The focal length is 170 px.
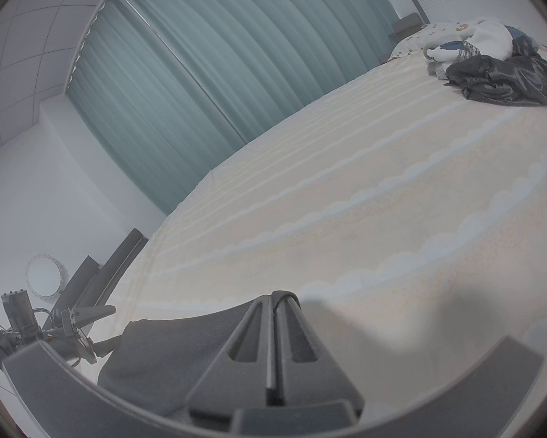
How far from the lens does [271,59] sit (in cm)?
96.0

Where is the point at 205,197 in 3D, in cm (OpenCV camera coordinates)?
(-24.8, -7.9, 58.5)

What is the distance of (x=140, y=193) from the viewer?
1.888 metres

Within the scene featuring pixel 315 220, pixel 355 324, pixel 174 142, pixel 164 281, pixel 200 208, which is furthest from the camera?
pixel 174 142

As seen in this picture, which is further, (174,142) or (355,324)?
(174,142)

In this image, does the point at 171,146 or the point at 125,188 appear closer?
the point at 171,146

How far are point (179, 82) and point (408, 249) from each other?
180.6cm

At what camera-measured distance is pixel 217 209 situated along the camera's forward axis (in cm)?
38.9

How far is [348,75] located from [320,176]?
1.385 metres

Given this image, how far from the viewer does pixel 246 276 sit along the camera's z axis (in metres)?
0.162

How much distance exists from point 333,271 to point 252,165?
455 millimetres

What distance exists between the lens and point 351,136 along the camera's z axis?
241 millimetres

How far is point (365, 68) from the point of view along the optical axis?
90.7 cm

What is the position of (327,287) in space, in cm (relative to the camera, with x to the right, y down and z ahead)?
(3.7, 4.6, 10.7)

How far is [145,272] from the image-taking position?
38.7 centimetres

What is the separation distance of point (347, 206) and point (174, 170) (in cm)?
200.3

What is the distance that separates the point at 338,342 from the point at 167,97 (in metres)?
1.901

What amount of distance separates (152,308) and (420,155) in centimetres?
42.4

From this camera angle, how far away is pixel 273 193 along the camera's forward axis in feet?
0.864

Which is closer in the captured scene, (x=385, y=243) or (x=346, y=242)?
(x=385, y=243)

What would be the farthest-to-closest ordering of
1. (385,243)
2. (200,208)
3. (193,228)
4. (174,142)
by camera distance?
(174,142)
(200,208)
(193,228)
(385,243)

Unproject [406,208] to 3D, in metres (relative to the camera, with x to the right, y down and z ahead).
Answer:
(0.100, -0.007, 0.107)

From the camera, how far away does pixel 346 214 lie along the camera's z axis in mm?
142
